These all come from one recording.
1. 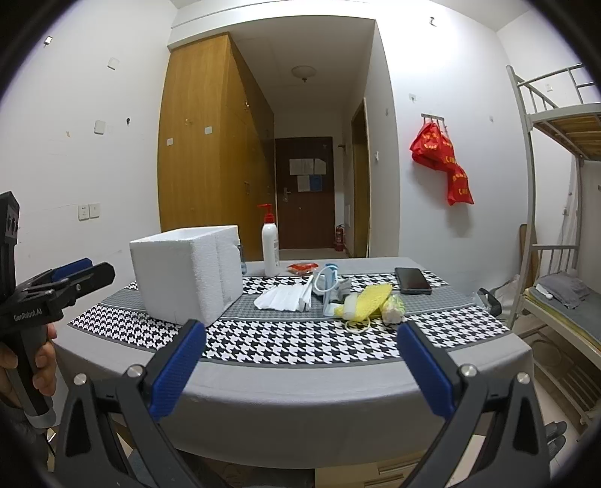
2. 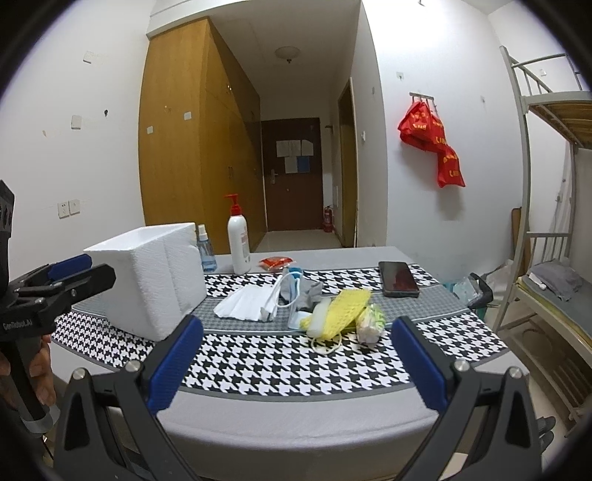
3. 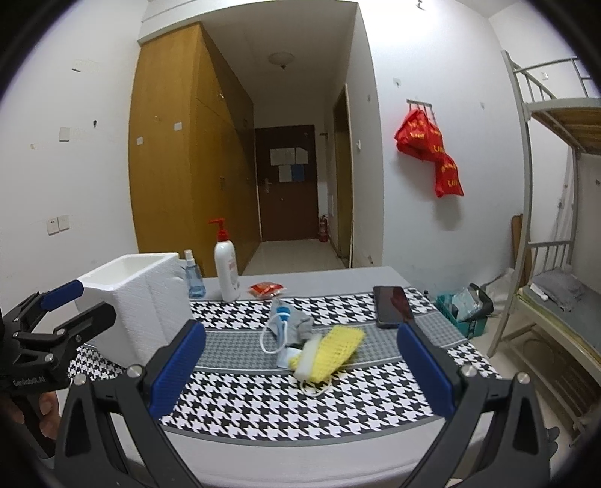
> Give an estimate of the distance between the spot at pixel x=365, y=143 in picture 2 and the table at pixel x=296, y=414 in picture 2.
1.969 m
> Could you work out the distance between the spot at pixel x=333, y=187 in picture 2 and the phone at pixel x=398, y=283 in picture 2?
3.587 m
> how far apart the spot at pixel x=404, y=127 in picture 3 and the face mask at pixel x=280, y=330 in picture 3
1.405 m
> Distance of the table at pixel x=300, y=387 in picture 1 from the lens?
0.247 m
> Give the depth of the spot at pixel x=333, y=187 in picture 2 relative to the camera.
3.803 m
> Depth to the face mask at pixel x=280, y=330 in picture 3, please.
0.315 m
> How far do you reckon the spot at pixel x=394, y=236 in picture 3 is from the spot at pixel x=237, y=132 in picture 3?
2.297 m
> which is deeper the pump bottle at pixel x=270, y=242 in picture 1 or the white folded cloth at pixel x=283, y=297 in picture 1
the pump bottle
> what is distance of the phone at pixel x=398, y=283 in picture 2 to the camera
0.444 m
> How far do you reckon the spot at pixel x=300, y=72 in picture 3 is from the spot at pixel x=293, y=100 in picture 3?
1.112 m
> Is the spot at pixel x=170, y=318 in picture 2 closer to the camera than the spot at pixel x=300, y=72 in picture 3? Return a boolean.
true
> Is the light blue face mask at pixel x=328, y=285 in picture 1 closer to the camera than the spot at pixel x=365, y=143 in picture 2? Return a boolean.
true
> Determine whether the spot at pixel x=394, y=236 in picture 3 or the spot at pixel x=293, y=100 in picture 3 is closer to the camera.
the spot at pixel x=394, y=236 in picture 3
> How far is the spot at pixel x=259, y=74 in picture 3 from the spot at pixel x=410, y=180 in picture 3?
2.505 m
